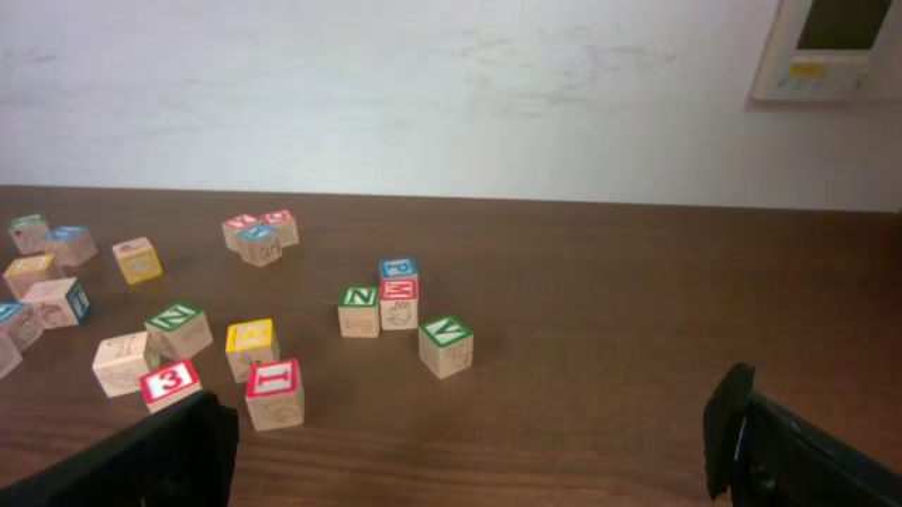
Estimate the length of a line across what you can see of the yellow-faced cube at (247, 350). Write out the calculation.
Actual span: about 3.2 cm
Endpoints: (228, 355), (276, 344)
Span in pixels = sqrt((276 - 228)^2 + (355 - 344)^2) = 49 px
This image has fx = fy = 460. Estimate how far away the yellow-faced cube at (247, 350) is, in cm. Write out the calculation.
Distance = focal length * actual span / span in pixels = 460 * 3.2 / 49 = 30.0 cm
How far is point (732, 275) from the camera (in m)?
0.461
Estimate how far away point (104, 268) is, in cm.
46.1
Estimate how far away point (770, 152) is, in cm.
57.1
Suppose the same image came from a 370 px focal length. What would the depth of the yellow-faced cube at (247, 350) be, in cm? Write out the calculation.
Distance = focal length * actual span / span in pixels = 370 * 3.2 / 49 = 24.2 cm
